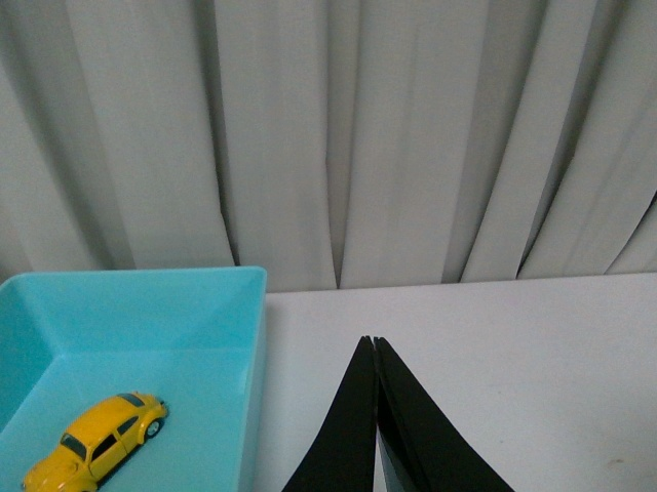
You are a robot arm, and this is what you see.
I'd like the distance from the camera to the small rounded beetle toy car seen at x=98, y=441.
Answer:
30.3 cm
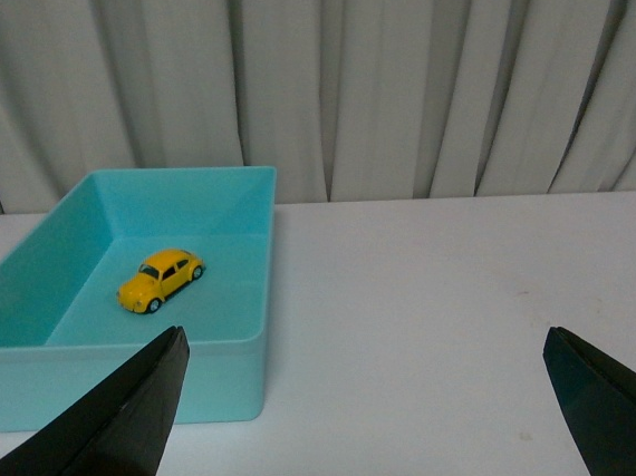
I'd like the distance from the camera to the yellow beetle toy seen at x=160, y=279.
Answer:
45.7 cm
